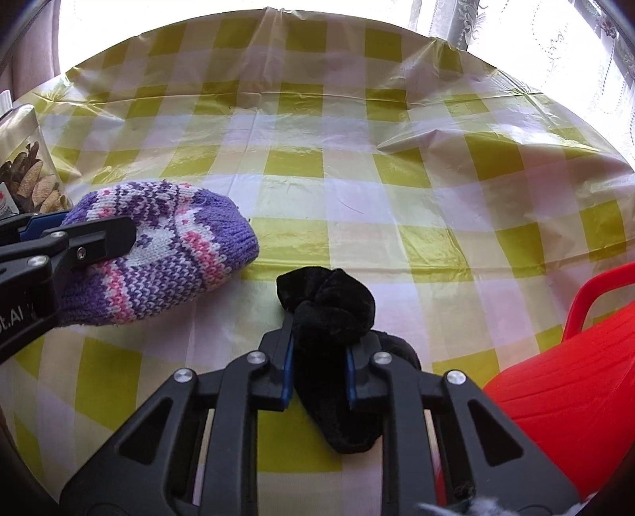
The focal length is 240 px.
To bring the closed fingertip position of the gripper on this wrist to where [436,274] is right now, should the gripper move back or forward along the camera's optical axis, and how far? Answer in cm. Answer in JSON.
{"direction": "forward", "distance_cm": 3.4}

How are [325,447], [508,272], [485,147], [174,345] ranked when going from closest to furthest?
[325,447] → [174,345] → [508,272] → [485,147]

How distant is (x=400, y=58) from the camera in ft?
0.862

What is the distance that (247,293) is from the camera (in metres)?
0.139

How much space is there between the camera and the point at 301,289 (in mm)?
117

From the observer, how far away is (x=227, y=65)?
0.244m

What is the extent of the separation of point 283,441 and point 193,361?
63 millimetres

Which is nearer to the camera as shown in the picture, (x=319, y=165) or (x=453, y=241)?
(x=453, y=241)

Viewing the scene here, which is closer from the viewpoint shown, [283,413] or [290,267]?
[283,413]

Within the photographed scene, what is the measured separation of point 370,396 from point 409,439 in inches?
0.88

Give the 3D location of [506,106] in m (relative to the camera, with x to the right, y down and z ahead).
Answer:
(0.241, -0.182, 0.209)

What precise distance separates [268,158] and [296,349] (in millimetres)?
193

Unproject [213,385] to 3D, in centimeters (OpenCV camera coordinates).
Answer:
(-3.6, 4.6, 6.6)

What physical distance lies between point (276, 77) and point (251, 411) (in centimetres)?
34.2

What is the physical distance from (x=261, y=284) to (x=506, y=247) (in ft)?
0.725

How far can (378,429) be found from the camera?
0.264ft

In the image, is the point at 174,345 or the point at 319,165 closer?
the point at 174,345

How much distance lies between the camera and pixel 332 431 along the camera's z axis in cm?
8.2

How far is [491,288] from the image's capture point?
15.9 centimetres

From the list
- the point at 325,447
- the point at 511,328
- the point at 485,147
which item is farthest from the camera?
the point at 485,147

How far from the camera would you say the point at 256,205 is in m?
0.187

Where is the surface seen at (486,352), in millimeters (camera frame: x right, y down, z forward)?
(112, 71, 126)

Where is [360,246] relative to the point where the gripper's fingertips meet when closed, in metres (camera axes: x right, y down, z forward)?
(0.026, -0.037, 0.042)

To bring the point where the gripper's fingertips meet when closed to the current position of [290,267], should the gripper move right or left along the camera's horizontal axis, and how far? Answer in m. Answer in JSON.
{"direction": "left", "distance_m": 0.021}

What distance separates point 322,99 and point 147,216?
26.3cm

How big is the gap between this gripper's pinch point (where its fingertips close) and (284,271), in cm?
3.9

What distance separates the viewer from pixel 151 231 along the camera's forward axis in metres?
0.098
